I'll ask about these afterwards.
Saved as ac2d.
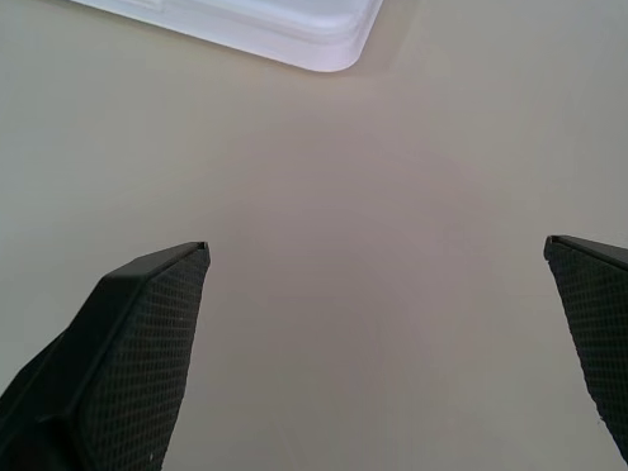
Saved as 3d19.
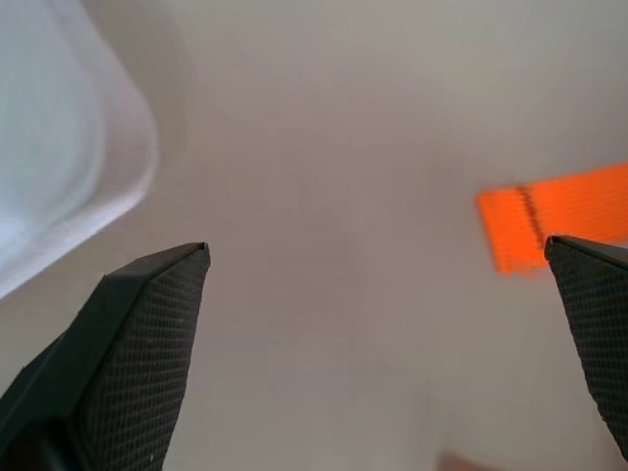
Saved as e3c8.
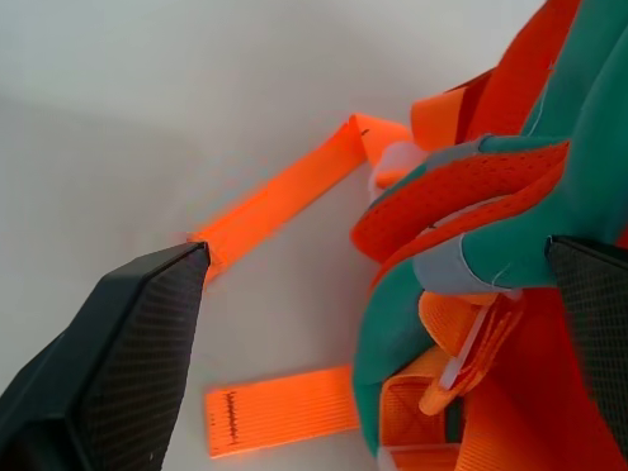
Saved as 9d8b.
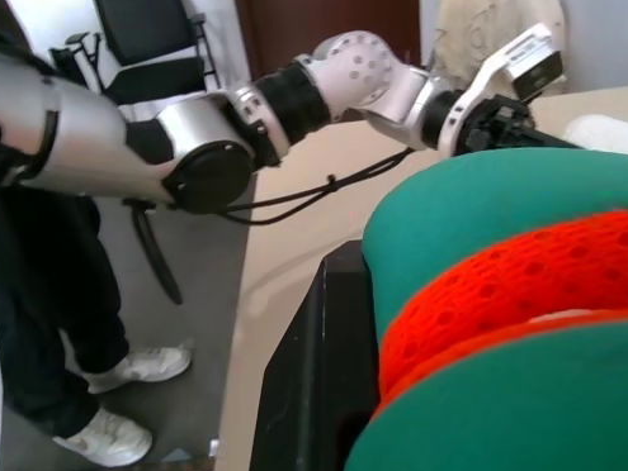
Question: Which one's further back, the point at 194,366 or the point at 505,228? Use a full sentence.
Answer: Of the point at 194,366 and the point at 505,228, the more distant from the viewpoint is the point at 194,366.

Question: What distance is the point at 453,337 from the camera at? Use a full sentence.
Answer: From the lens, the point at 453,337 is about 63 millimeters away.

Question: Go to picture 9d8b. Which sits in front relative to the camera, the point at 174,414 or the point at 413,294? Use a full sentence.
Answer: Weighing the point at 174,414 against the point at 413,294 for camera distance, the nearer is the point at 413,294.

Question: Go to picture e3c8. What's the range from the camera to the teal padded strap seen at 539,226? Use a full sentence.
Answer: Seen from the camera, the teal padded strap seen at 539,226 lies at a depth of 93 millimeters.

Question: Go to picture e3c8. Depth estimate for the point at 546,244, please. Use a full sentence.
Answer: In camera coordinates, the point at 546,244 has a depth of 93 millimeters.

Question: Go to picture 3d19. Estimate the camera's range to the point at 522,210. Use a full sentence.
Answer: The distance from the camera to the point at 522,210 is 150 millimeters.

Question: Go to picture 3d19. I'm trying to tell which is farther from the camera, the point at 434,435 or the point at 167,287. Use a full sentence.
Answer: Seen from the camera, of the point at 434,435 and the point at 167,287 the further one is the point at 434,435.

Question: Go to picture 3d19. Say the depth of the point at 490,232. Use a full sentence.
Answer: The range from the camera to the point at 490,232 is 146 millimeters.

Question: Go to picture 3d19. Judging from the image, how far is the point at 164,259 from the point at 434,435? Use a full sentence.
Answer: The actual distance between the point at 164,259 and the point at 434,435 is close to 86 millimeters.

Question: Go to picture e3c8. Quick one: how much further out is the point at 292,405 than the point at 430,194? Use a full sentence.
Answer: Relative to the point at 430,194, the point at 292,405 is further back by 51 millimeters.

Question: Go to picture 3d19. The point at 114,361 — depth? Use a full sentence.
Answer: Relative to the camera, the point at 114,361 sits at a depth of 64 millimeters.

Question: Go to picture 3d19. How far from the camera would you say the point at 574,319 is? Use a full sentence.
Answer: The range from the camera to the point at 574,319 is 92 millimeters.

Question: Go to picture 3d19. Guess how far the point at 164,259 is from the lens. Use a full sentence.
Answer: Seen from the camera, the point at 164,259 lies at a depth of 88 millimeters.

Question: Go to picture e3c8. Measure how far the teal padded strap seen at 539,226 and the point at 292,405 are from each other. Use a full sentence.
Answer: The vector from the teal padded strap seen at 539,226 to the point at 292,405 has a length of 122 millimeters.

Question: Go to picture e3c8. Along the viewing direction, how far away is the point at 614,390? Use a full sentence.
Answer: From where the picture was taken, the point at 614,390 is about 78 millimeters away.

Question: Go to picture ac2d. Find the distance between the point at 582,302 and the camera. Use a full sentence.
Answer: Seen from the camera, the point at 582,302 lies at a depth of 86 millimeters.

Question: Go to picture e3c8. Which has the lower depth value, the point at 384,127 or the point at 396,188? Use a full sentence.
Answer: Of the point at 396,188 and the point at 384,127, the one nearer the lens is the point at 396,188.

